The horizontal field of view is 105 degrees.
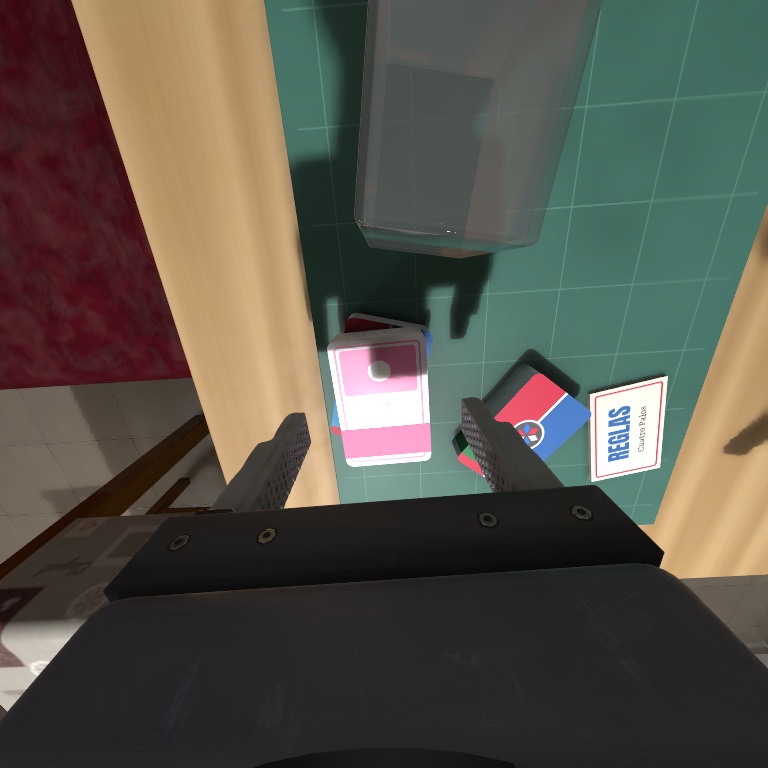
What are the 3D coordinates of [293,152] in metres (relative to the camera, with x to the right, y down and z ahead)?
(-0.054, -0.139, 0.174)

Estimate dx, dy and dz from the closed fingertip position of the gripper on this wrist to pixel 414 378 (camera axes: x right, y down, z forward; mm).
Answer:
(19, -24, 15)

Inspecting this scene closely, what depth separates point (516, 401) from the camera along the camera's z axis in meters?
0.208

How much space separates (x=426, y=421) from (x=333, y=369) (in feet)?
0.223

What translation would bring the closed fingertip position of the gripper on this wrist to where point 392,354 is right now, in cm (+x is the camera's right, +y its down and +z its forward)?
(0.5, -3.8, 0.9)

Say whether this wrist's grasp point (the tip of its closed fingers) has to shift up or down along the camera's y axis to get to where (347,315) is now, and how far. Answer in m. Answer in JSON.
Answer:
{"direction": "up", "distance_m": 0.070}

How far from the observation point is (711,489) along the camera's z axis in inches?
10.92

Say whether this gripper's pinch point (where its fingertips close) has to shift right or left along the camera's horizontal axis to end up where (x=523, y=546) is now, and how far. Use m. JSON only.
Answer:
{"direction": "right", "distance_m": 0.028}

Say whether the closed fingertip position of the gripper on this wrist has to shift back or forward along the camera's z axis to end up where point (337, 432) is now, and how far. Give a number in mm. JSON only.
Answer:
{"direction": "forward", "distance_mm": 54}

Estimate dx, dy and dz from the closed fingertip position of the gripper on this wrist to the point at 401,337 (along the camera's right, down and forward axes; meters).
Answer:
(0.010, -0.048, 0.006)

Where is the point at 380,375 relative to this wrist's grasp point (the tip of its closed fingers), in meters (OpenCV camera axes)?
(-0.002, -0.026, 0.014)

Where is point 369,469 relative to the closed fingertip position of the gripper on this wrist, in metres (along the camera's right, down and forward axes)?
(-0.013, 0.055, 0.094)

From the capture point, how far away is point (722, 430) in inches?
10.01

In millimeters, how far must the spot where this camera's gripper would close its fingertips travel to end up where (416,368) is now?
38

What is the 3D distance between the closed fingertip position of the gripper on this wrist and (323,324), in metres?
0.091

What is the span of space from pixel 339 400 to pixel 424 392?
53 mm

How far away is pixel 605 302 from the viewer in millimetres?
206

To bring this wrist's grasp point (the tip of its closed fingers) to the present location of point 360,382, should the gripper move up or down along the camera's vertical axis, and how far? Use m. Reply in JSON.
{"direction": "up", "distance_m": 0.022}

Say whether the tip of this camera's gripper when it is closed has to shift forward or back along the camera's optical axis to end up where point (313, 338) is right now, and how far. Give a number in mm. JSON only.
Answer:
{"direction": "forward", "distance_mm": 61}

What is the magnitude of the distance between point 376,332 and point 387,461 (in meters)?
0.087
